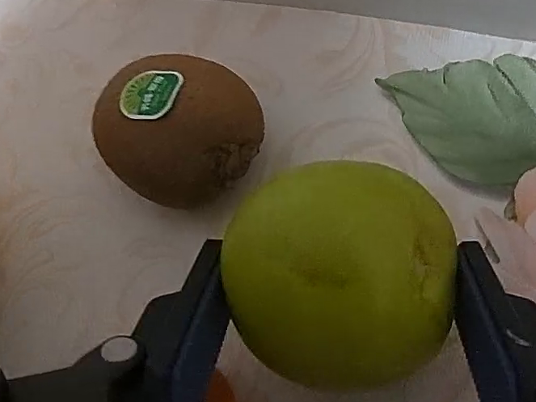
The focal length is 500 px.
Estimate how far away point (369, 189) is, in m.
0.100
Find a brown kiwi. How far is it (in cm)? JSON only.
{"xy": [175, 135], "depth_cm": 13.3}
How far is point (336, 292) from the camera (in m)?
0.089
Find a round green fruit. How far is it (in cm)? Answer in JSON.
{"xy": [337, 304], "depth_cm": 8.9}
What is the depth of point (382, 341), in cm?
9.0
